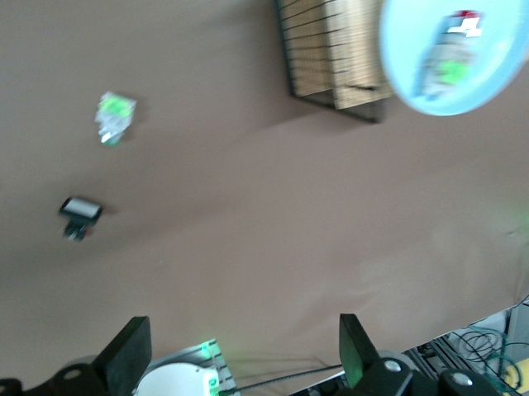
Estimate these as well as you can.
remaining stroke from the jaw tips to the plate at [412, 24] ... 19 centimeters
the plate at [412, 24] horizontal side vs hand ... right
